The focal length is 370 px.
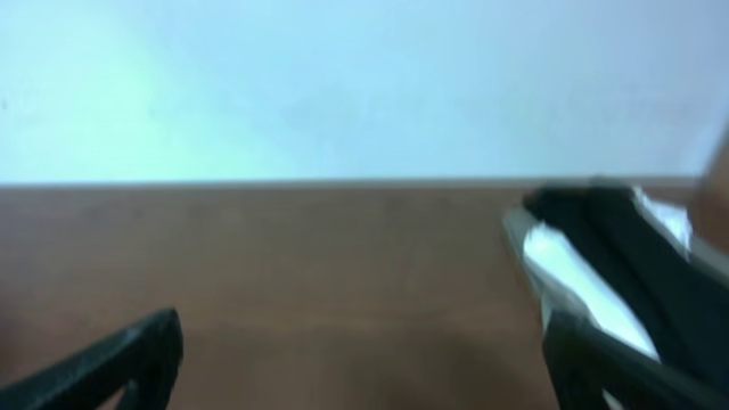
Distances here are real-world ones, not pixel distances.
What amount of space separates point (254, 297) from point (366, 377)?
0.176m

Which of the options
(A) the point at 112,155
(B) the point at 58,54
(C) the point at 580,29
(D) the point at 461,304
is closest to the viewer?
(D) the point at 461,304

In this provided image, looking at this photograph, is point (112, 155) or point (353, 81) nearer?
point (353, 81)

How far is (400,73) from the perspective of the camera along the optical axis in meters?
0.595

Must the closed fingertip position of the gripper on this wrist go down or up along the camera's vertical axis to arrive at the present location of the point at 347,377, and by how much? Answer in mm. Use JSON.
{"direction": "down", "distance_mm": 137}

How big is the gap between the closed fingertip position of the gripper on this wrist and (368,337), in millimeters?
328

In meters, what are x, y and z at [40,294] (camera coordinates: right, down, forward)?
(-0.418, 0.119, 0.478)

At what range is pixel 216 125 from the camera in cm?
65.1

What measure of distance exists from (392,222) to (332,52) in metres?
0.284

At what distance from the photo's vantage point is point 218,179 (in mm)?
706

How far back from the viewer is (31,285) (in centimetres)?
49.3

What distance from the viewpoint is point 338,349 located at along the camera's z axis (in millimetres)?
392

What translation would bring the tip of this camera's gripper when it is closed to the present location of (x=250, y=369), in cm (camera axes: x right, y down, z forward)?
(-11.3, 13.5, 28.0)

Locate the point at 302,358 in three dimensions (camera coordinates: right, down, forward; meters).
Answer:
(-0.061, 0.162, 0.385)

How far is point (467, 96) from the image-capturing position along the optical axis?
0.610 metres

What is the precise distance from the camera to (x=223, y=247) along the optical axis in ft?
1.788

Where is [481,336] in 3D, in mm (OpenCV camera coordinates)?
(130, 144, 397)

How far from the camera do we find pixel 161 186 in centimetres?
71.8

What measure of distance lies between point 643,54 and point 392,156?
1.387 ft

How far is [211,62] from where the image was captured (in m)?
0.595

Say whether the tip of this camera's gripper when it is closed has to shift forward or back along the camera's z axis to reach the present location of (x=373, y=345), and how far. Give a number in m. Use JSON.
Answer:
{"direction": "forward", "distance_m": 0.300}

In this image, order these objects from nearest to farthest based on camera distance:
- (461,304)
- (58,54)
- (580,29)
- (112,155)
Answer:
1. (461,304)
2. (580,29)
3. (58,54)
4. (112,155)

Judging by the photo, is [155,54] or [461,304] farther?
[155,54]

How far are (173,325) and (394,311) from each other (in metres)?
0.364

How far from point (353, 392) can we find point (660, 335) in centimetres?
29.3

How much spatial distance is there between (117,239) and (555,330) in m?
0.645
